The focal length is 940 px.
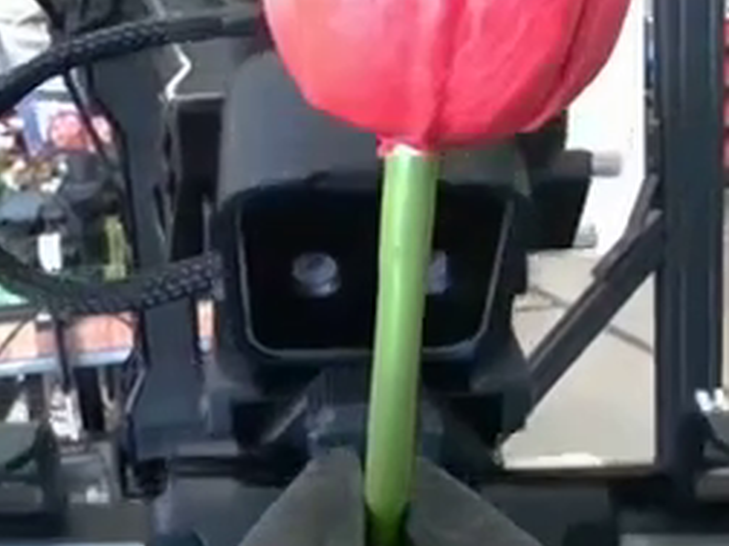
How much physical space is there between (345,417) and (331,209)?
3.8 centimetres

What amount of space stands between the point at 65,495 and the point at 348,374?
58 mm

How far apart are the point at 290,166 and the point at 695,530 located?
0.319ft

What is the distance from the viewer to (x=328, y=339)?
16.9 cm

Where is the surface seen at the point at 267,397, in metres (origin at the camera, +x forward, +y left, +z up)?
(0.169, 0.018, -0.023)

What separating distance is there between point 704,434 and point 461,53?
0.105 metres

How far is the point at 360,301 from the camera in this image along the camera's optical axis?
16.4cm

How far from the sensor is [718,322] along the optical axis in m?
0.655

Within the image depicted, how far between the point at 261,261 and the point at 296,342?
1.8cm

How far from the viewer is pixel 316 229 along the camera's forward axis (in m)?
0.156

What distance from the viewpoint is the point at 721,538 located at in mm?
170

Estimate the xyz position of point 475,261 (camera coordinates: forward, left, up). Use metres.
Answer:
(0.160, -0.018, 0.002)

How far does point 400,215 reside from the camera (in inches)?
3.55

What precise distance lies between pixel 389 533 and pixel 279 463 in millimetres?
82

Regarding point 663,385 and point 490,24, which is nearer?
point 490,24

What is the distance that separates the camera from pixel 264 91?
15.5cm

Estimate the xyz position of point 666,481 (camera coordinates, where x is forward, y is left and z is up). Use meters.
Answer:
(0.170, -0.054, -0.038)

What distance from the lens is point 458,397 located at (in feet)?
0.574

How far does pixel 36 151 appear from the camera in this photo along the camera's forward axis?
2.081m
